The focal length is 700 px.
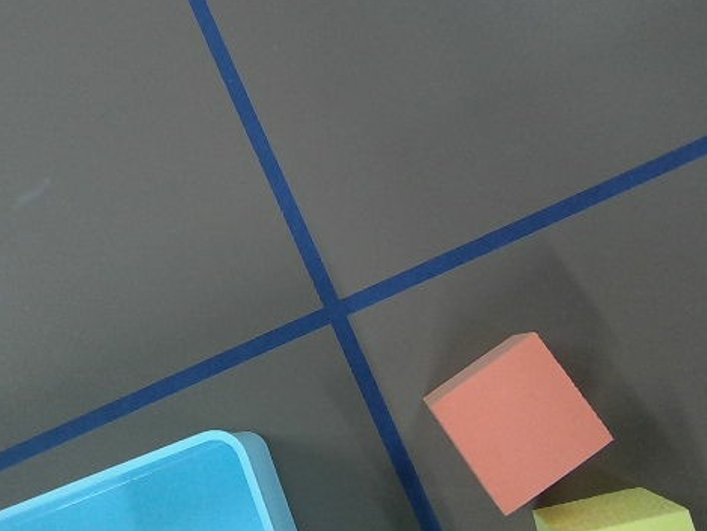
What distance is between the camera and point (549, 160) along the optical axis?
41.8 centimetres

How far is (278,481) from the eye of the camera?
39.4 cm

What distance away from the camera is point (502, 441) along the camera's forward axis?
0.342 meters

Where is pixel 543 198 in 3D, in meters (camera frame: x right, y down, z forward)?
(0.111, -0.039, 0.415)

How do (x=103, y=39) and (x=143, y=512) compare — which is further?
(x=103, y=39)

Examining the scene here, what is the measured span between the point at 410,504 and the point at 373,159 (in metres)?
0.199

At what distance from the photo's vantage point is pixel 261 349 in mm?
408

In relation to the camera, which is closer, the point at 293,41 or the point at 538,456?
the point at 538,456

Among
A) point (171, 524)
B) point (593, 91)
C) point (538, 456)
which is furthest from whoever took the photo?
point (593, 91)

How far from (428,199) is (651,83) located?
14.9cm

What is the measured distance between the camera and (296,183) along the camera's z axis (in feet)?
1.376

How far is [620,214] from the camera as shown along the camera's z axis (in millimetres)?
413

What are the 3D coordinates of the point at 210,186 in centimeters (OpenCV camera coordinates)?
(-8.7, -4.8, 42.0)

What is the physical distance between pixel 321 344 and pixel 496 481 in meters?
0.123

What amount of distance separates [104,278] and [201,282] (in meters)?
0.059

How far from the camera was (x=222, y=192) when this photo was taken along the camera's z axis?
0.419m

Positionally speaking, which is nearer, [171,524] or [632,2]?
[171,524]

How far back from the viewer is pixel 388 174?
419 millimetres

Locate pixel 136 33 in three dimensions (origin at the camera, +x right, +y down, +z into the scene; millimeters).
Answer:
(-138, -147, 432)

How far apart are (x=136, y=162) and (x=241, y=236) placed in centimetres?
8.2

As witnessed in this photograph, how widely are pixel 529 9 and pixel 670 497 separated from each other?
29.0cm

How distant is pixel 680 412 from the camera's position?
0.400 meters

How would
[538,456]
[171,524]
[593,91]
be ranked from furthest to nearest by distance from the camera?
[593,91], [171,524], [538,456]
